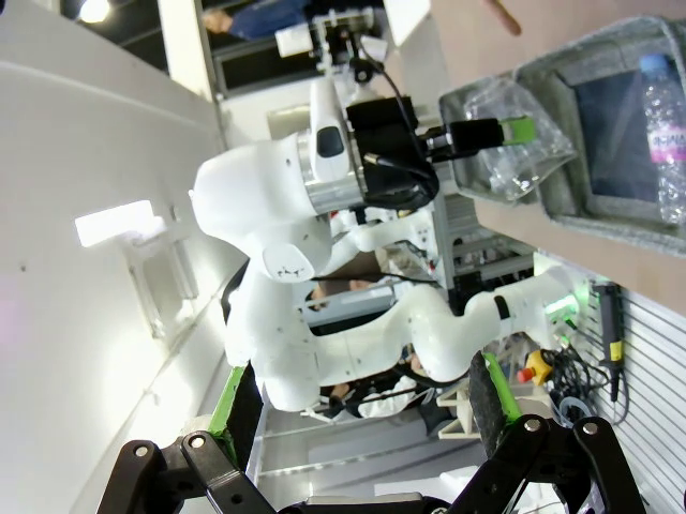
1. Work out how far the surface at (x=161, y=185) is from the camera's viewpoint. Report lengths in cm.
339.3 cm
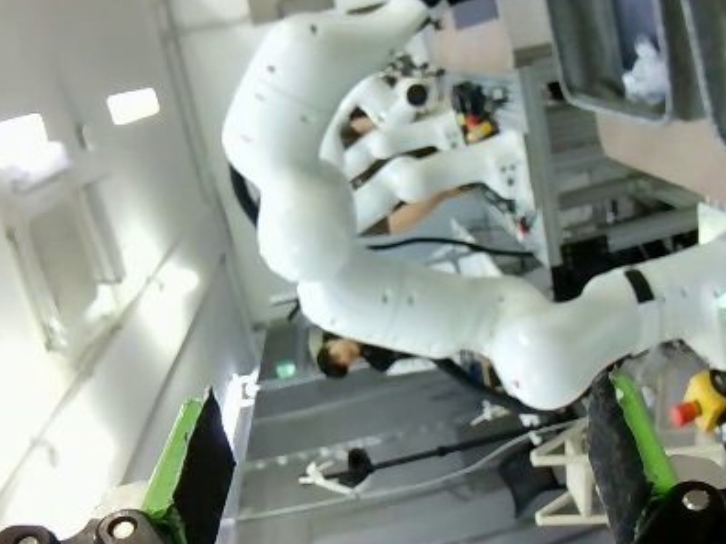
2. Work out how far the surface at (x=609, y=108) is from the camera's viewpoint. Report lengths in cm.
71.2 cm
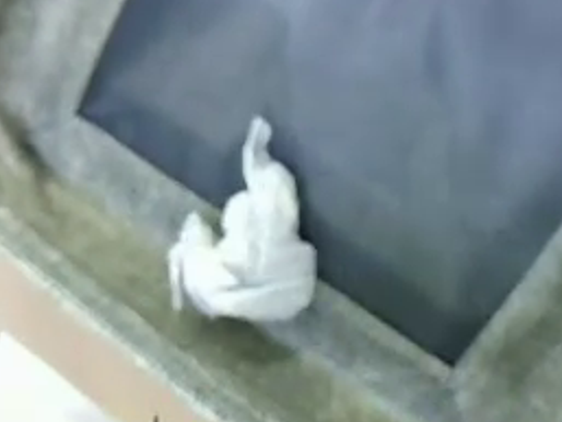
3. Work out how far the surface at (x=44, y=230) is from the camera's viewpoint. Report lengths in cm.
32.3 cm
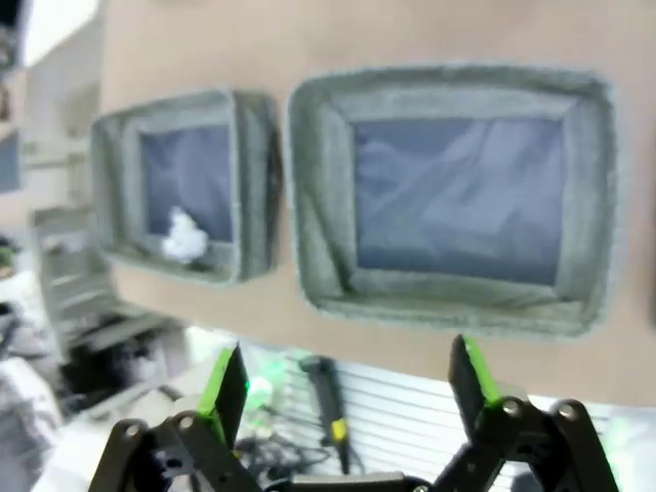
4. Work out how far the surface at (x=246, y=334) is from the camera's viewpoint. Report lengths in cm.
51.4 cm
